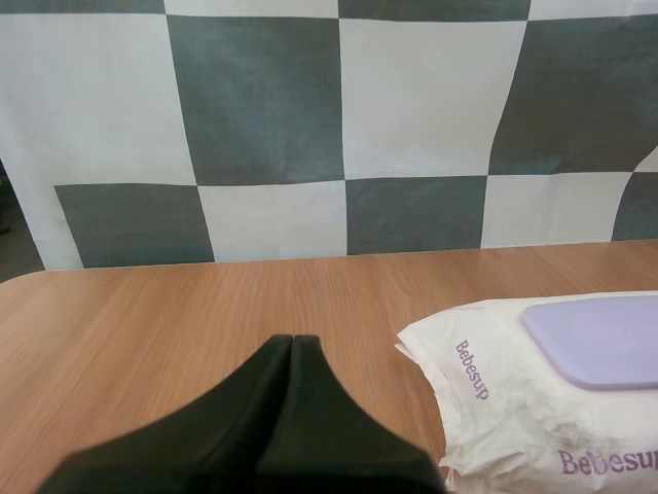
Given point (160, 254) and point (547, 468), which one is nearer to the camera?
point (547, 468)

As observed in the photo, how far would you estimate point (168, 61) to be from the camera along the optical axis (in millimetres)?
363

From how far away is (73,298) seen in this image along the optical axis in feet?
1.313

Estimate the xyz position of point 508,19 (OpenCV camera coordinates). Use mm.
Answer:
(144, -190, 332)

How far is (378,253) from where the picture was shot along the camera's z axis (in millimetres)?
465

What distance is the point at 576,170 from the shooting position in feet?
1.383

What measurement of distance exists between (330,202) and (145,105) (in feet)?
0.670

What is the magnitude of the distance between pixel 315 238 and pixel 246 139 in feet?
0.424

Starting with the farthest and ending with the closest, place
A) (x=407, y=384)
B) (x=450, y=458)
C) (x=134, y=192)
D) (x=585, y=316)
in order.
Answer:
(x=134, y=192), (x=407, y=384), (x=585, y=316), (x=450, y=458)

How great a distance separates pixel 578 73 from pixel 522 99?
0.161 ft

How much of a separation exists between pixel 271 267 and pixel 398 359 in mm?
189

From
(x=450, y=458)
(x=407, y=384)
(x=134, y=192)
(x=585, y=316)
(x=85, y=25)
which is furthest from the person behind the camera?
(x=134, y=192)

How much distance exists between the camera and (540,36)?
1.110ft

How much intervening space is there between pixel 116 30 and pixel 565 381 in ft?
1.414

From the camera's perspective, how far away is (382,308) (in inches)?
14.94

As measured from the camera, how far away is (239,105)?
385 millimetres

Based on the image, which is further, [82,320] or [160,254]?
[160,254]

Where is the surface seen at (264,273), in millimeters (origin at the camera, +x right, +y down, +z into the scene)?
(-78, 30, 438)

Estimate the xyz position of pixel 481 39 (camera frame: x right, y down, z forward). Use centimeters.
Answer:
(12.6, -17.9, 34.4)

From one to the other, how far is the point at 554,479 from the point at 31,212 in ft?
1.697

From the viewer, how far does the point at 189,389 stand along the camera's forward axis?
296mm

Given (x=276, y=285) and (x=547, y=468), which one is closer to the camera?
(x=547, y=468)

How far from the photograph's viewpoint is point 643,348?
8.46 inches
